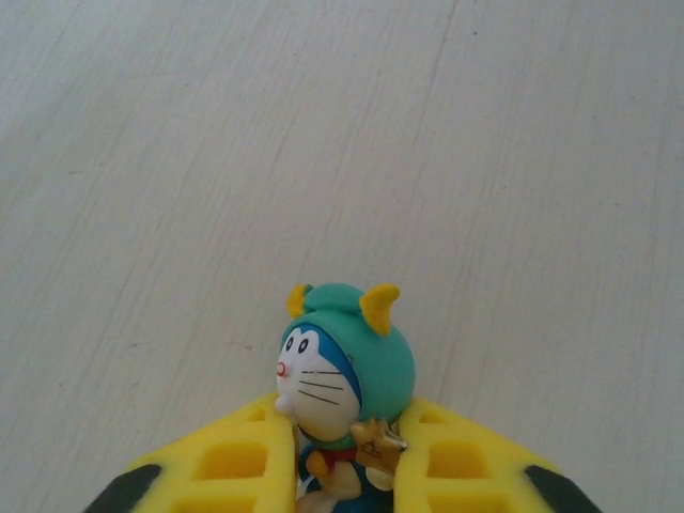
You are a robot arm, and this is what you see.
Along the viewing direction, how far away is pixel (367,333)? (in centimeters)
8.0
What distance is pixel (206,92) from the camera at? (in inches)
4.8
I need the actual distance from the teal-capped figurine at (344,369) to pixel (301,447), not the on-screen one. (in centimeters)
1.5
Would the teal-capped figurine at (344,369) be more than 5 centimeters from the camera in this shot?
Yes.
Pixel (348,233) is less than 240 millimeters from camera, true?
Yes.
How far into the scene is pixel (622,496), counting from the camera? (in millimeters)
95
